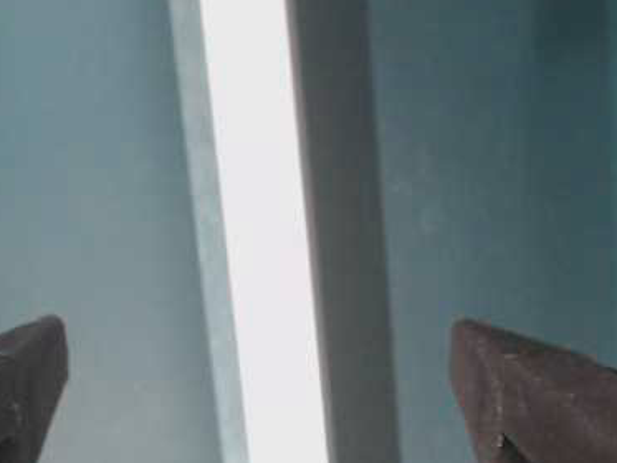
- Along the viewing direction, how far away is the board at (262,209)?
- The estimated depth of the board at (262,209) from the camera is 22.7 centimetres.
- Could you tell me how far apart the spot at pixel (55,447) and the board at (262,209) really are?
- A straight line from the spot at pixel (55,447) to the board at (262,209) would be 7.3 centimetres long.
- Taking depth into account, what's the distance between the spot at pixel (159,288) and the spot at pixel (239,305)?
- The direct distance between the spot at pixel (159,288) and the spot at pixel (239,305) works out to 1.8 centimetres.
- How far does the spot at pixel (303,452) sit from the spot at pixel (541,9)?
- The direct distance between the spot at pixel (541,9) and the spot at pixel (303,452) works out to 10.5 centimetres.
